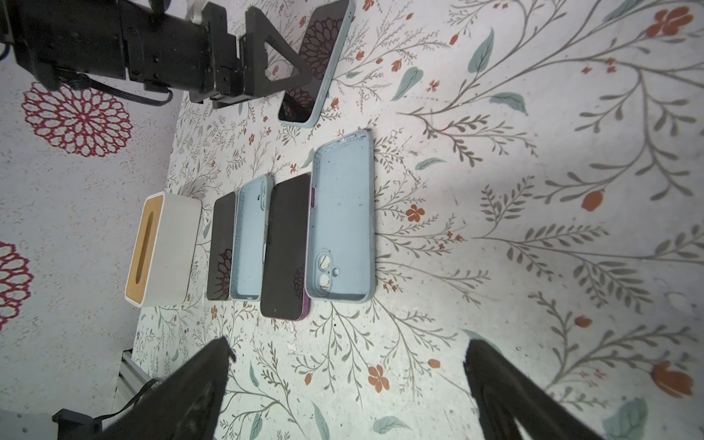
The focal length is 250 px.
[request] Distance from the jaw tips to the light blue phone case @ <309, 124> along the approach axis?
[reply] 9.7 inches.
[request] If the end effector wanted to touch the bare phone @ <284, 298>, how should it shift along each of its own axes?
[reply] 2.8 inches to the left, then 4.0 inches down, then 5.2 inches forward.
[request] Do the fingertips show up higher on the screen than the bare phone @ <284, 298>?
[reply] No.
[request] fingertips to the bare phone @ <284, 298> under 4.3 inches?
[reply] No.
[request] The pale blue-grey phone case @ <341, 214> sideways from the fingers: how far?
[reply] 0.4 inches to the left.
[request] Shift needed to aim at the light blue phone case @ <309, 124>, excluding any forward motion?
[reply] 2.0 inches to the left, then 1.9 inches up.
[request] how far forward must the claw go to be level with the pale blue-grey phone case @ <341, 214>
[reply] 6.1 inches.
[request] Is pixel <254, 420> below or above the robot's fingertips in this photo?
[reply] Below.
